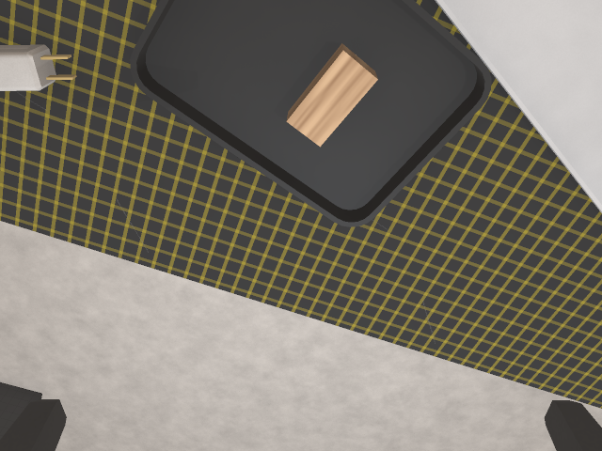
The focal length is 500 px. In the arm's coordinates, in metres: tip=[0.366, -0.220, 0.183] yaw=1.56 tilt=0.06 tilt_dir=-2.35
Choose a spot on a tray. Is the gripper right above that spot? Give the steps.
Tray: at (275, 61)
Spot straight below the gripper: (317, 98)
Offset right in the image ≈ -0.028 m
Offset up in the image ≈ 0.018 m
Image right, in the arm's axes = (cos(yaw), sin(yaw)) = (cos(1.56), sin(1.56)) = (0.011, 1.000)
Image up, in the arm's axes = (-sin(yaw), cos(yaw)) = (-1.000, 0.011)
Move = offset right · image right + offset up · image up = -0.028 · (0.011, 1.000) + 0.018 · (-1.000, 0.011) = (-0.018, -0.028) m
New position = tip + move = (0.366, -0.220) + (-0.018, -0.028) = (0.348, -0.248) m
Distance to move = √((-0.018)² + (-0.028)²) = 0.033 m
Lined up (within 0.02 m)? 0.033 ≥ 0.02, so no
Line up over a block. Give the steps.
Block: at (331, 95)
Spot straight below the gripper: (317, 98)
Offset right in the image ≈ 0.009 m
Offset up in the image ≈ 0.003 m
Image right, in the arm's axes = (cos(yaw), sin(yaw)) = (cos(1.56), sin(1.56)) = (0.011, 1.000)
Image up, in the arm's axes = (-sin(yaw), cos(yaw)) = (-1.000, 0.011)
Move = offset right · image right + offset up · image up = 0.009 · (0.011, 1.000) + 0.003 · (-1.000, 0.011) = (-0.003, 0.009) m
New position = tip + move = (0.366, -0.220) + (-0.003, 0.009) = (0.363, -0.211) m
Distance to move = √((-0.003)² + 0.009²) = 0.009 m
Lined up already (within 0.02 m)? 0.009 < 0.02, so yes
